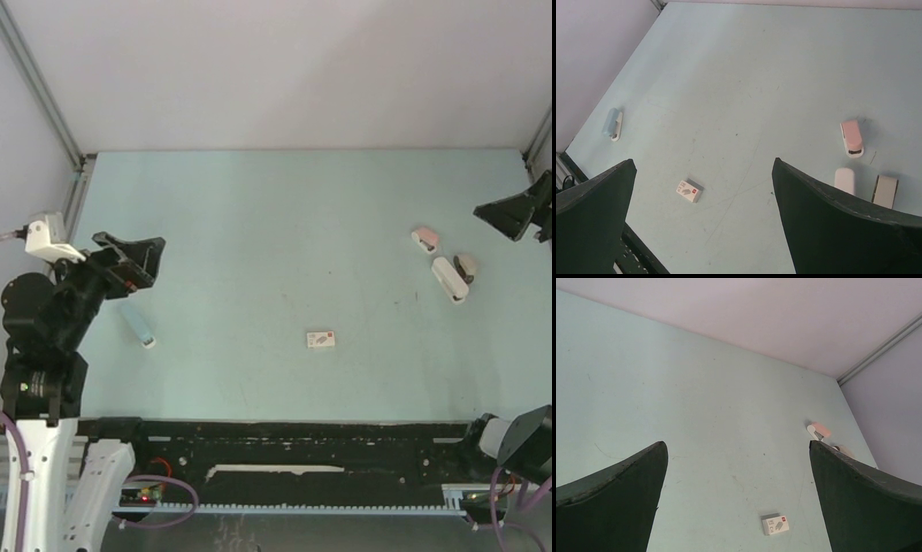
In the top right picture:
Query: Could you tell me how long the pink stapler at 852,139 is in the real world? I need it in meters.
Result: 0.066
Query: Can you tell how far the pink stapler at 852,139 is from the camera? I need it in meters.
Result: 0.403
